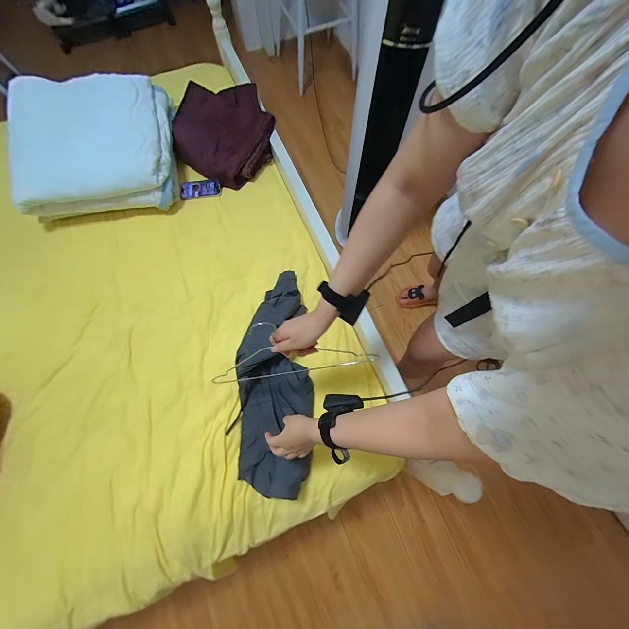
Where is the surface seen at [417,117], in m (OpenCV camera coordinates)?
(0.328, -0.629, 0.886)

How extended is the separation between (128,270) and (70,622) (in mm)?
914

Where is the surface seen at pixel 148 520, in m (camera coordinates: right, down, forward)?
(-0.394, 0.490, 0.660)

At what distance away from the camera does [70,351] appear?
85.6cm

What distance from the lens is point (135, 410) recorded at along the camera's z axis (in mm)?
769

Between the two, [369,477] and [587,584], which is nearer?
[369,477]

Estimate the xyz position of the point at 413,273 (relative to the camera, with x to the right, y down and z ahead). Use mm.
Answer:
(527, -215, 1473)

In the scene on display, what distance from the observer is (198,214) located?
38.72 inches

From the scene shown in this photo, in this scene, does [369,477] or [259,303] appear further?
[259,303]

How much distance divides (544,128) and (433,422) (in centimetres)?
29.0

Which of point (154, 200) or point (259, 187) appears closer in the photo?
point (154, 200)

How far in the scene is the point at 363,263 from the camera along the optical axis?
1.402 feet

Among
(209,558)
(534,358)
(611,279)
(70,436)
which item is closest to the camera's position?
(611,279)

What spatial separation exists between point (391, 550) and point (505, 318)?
4.496 feet

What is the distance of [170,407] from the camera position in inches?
29.73

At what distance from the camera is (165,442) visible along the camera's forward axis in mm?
719

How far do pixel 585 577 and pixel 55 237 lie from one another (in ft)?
9.17

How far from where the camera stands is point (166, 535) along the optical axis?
0.66 meters

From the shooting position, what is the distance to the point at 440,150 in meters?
0.32

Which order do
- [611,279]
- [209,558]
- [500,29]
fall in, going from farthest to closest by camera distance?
[209,558]
[500,29]
[611,279]

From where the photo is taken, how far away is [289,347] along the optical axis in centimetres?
50.2

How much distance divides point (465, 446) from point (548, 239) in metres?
0.21

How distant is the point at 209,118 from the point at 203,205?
0.34 m
